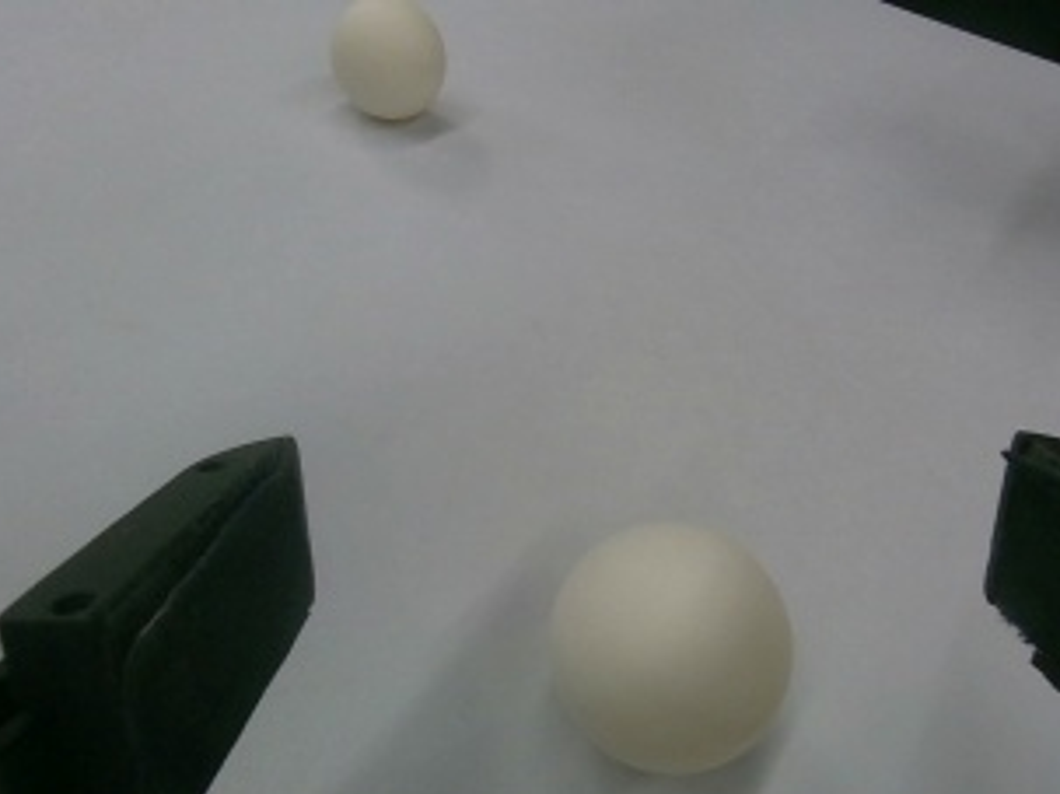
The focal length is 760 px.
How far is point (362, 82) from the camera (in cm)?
25.6
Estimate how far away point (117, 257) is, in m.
0.202
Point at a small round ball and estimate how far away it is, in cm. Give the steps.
Location: (666, 645)
Opposite edges: (671, 522), (671, 774)
Span in the image = 774 - 522 = 252 px
Real span ~ 3.8 cm
Depth = focal length * real span / span in the image = 760 * 3.8 / 252 = 11.5 cm
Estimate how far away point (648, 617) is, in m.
0.112
